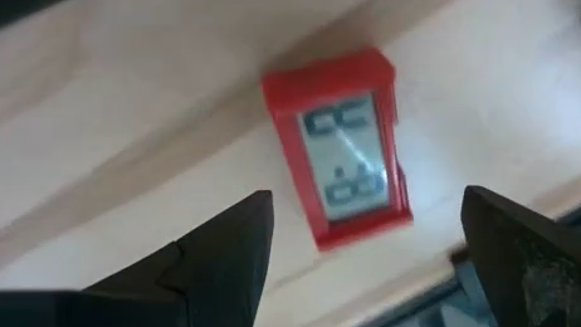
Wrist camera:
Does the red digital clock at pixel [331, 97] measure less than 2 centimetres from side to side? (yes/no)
No.

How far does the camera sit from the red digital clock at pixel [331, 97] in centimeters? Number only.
11.2

